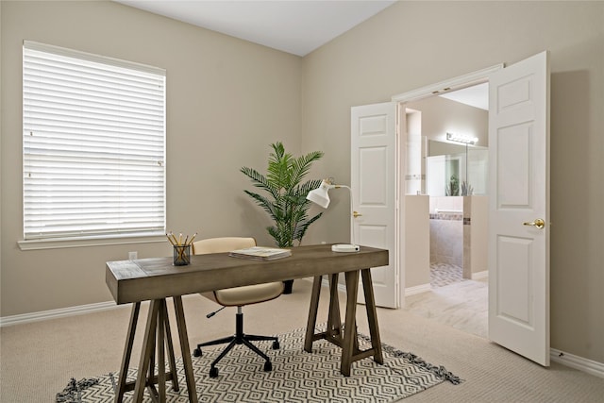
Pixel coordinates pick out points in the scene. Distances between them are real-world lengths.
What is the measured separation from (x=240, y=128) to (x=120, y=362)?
9.75ft

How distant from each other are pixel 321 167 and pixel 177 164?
1838mm

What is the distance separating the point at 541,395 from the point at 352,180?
2498mm

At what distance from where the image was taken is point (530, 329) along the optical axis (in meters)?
2.49

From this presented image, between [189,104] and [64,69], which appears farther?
[189,104]

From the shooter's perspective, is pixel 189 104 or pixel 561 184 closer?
pixel 561 184

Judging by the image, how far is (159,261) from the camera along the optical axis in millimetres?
2086

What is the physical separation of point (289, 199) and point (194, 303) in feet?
5.17

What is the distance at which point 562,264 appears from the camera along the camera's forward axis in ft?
8.32

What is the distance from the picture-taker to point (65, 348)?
8.97 ft

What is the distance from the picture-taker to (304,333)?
3020 mm

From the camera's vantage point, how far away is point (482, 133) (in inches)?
292

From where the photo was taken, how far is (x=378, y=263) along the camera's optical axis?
2459mm

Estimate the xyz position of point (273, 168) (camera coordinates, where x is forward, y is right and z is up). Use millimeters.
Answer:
(4328, -345, 396)

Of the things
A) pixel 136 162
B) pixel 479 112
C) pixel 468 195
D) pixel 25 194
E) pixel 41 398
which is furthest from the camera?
pixel 479 112

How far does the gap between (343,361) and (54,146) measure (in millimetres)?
3224

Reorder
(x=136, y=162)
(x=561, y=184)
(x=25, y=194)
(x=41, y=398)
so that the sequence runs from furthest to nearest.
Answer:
(x=136, y=162) > (x=25, y=194) > (x=561, y=184) > (x=41, y=398)

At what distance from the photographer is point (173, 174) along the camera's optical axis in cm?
409

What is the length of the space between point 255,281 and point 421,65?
9.16 feet

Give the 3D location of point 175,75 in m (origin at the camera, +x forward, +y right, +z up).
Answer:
(4.09, -1.44, 1.43)

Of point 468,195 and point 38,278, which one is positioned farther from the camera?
point 468,195

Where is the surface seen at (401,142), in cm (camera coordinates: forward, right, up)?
(381, 105, 63)

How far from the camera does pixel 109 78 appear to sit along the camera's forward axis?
12.2 feet
